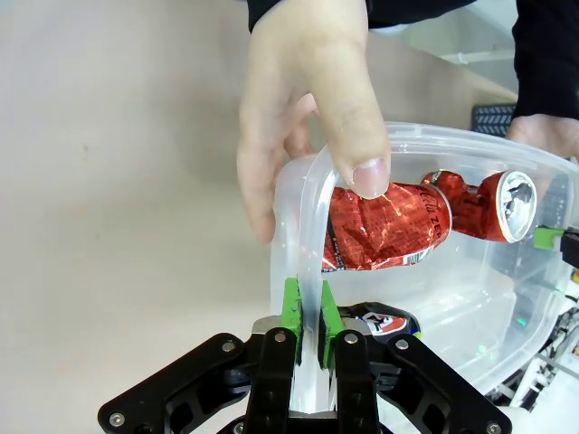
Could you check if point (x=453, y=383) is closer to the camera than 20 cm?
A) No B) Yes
B
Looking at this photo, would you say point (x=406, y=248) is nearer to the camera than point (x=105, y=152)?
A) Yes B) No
A
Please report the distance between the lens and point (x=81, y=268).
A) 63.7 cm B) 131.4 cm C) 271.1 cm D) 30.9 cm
D
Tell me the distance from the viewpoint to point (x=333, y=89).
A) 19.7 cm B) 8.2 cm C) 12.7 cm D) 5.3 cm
C
